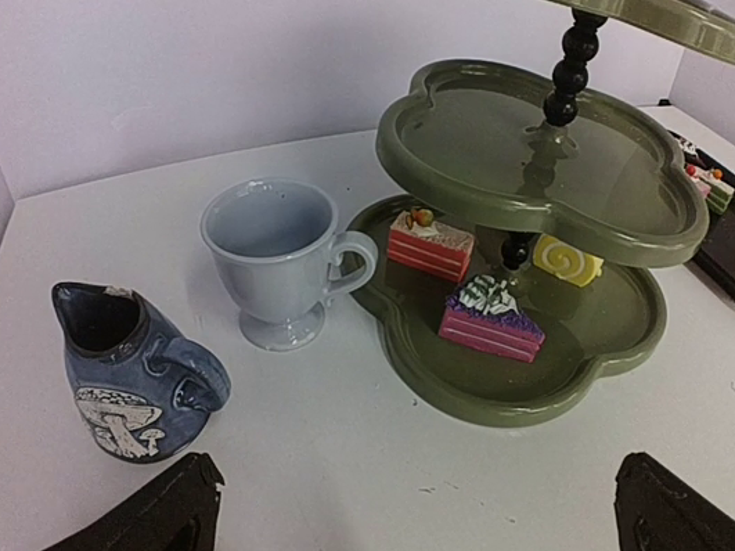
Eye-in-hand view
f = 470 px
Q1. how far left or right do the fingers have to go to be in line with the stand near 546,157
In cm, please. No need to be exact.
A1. Right 8 centimeters.

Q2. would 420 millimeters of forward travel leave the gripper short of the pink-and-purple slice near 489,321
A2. No.

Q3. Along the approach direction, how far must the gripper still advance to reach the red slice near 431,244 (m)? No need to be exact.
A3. 0.27 meters.

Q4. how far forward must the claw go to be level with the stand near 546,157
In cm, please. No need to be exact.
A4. 22 centimeters.

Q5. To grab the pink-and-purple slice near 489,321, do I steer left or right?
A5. Right.

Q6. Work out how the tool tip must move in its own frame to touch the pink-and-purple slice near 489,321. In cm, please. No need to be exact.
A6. Right 5 centimeters, down 10 centimeters and forward 20 centimeters.

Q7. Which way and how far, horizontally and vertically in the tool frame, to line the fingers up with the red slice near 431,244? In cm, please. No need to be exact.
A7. Right 1 centimeter and down 7 centimeters.

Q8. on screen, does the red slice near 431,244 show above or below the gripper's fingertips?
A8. The red slice near 431,244 appears above the gripper's fingertips in the camera image.

